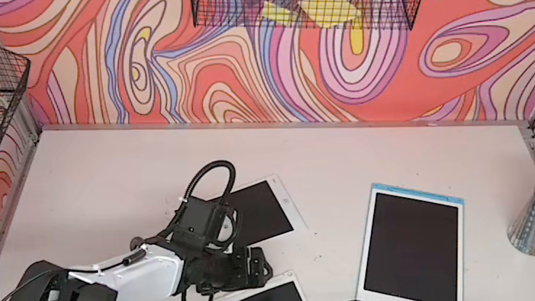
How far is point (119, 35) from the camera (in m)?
1.089
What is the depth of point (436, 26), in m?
1.088
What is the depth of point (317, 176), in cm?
113.7
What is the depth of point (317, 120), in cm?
126.2
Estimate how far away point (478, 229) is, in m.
1.054
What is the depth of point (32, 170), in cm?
117.2
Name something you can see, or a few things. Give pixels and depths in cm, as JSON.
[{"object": "yellow sticky notes", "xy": [325, 8], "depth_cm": 92.7}]
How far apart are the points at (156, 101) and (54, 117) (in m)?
0.250
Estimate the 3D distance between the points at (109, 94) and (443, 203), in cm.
76.4
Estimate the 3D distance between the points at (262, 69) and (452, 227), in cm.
51.6
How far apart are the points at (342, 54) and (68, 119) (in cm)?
65.4
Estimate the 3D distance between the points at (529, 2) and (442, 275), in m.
0.558
